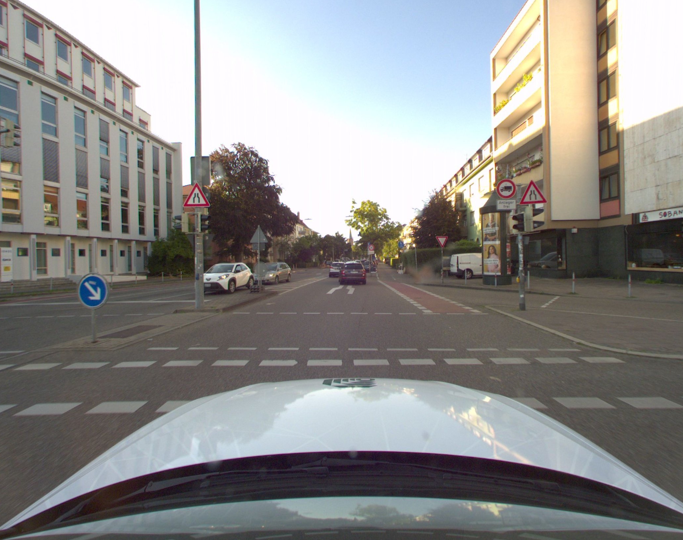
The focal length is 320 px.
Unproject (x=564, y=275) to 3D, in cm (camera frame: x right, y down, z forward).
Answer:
(1342, 32, 1907)

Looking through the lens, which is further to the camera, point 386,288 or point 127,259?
point 127,259

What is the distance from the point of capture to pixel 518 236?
76.6 ft

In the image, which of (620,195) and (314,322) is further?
(620,195)

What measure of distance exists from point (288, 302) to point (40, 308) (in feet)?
31.7

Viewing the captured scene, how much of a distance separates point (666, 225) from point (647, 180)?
8.20 feet

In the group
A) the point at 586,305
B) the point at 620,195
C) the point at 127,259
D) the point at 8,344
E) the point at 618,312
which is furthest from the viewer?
the point at 127,259

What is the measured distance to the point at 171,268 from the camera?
35568 mm

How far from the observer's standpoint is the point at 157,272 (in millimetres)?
34899

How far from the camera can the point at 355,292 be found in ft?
52.5

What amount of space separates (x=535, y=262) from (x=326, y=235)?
183 feet

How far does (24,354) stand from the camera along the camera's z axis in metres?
5.67

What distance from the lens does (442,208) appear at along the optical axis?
3610 cm

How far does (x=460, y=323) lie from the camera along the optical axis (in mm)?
7814

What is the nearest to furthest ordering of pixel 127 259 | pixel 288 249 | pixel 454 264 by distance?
pixel 454 264, pixel 127 259, pixel 288 249

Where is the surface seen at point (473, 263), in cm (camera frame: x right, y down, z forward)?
(944, -48, 2267)

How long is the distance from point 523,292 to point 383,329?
37.0ft

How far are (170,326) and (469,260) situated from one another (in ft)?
64.5

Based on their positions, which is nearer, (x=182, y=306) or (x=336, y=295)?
(x=182, y=306)

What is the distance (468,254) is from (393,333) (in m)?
18.1

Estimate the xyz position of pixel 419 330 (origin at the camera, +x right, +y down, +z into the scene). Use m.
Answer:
(1.75, 1.32, 7.14)

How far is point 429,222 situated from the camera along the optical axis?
3668cm

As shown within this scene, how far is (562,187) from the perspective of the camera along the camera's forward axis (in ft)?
61.5
